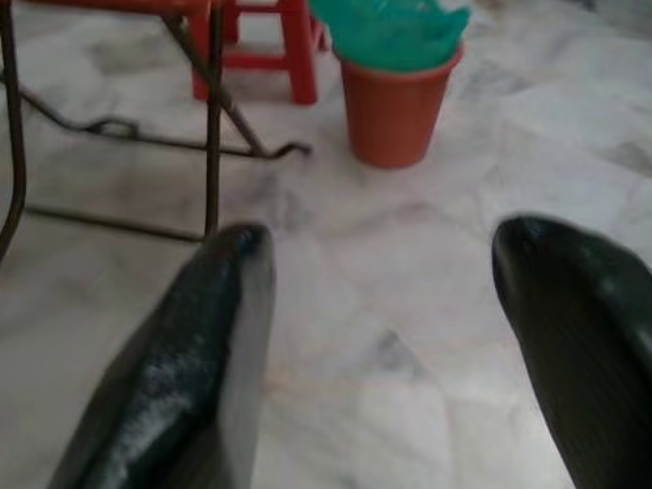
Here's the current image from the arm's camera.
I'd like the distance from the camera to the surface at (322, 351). About 909 mm.
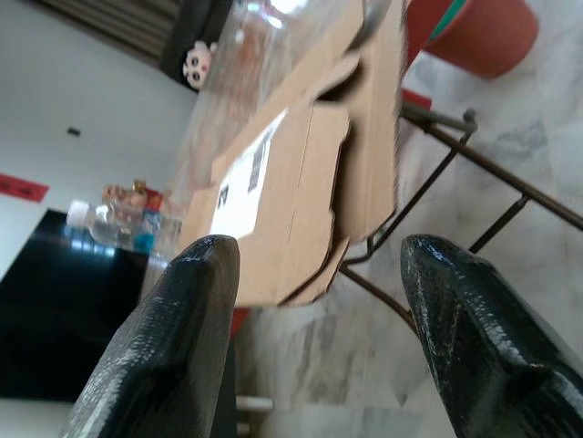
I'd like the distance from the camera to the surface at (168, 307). About 63 mm.
